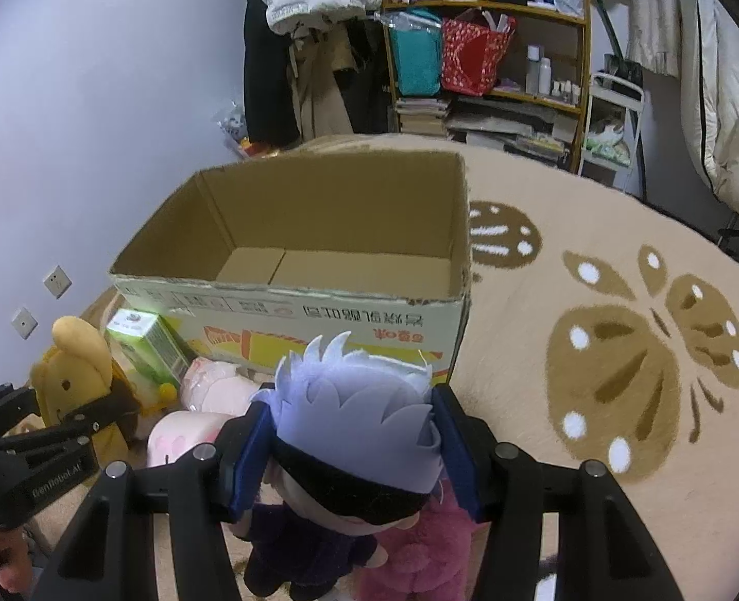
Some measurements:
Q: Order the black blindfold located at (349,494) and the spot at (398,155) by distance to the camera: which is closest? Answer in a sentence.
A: Between the spot at (398,155) and the black blindfold located at (349,494), the nearer to the camera turns out to be the black blindfold located at (349,494).
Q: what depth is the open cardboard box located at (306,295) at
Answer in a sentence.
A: Seen from the camera, the open cardboard box located at (306,295) lies at a depth of 0.138 metres.
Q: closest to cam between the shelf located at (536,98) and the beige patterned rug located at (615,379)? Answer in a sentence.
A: Of the two, the shelf located at (536,98) and the beige patterned rug located at (615,379), the one nearest the camera is the beige patterned rug.
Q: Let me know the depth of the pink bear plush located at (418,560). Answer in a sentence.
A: From the look of it, the pink bear plush located at (418,560) is 0.112 metres from the camera.
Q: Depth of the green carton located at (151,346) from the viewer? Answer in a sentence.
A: The camera sees the green carton located at (151,346) at a depth of 0.188 metres.
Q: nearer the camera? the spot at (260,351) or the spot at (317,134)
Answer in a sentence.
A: Between the spot at (260,351) and the spot at (317,134), the one more in the foreground is the spot at (260,351).
